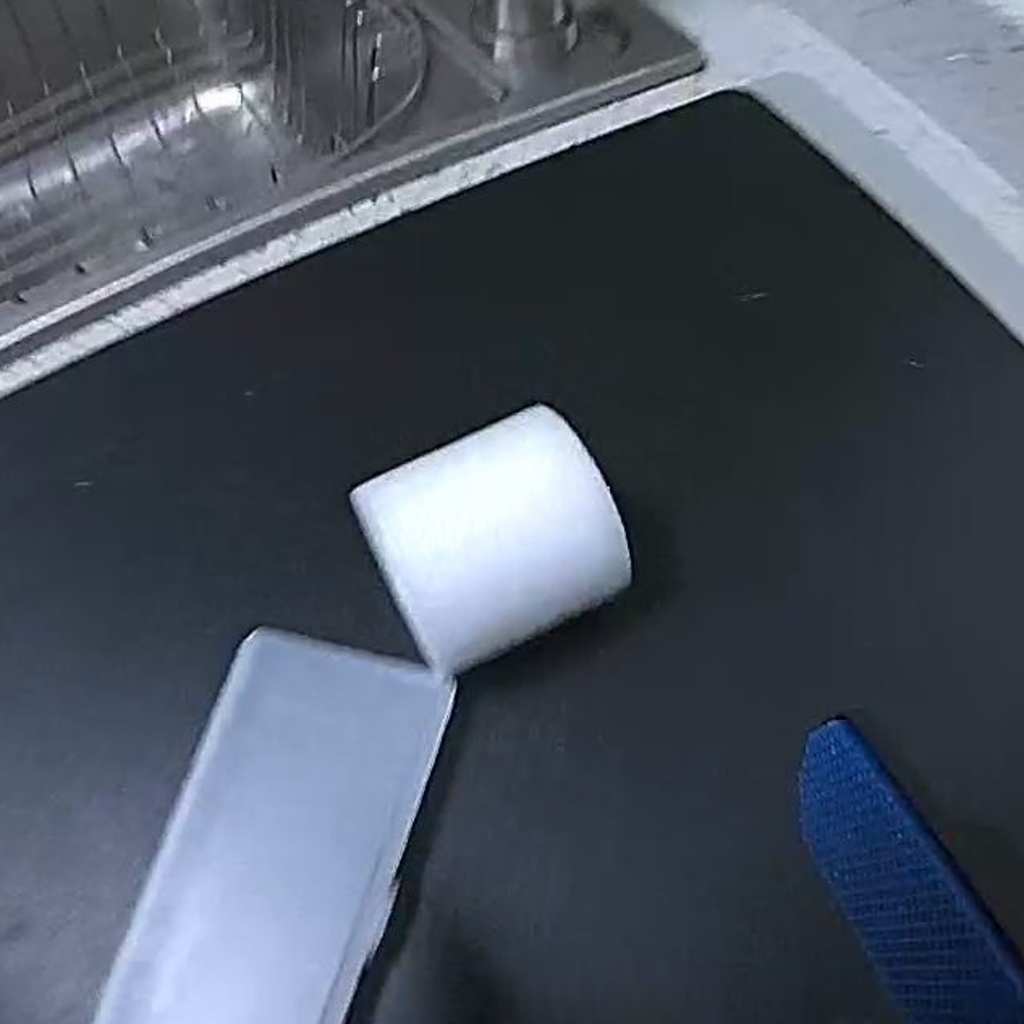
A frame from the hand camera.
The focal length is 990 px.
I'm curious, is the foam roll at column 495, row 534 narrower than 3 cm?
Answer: nope
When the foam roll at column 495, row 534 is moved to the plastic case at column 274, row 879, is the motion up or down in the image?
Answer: down
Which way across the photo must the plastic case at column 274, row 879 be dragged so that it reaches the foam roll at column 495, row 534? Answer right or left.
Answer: right
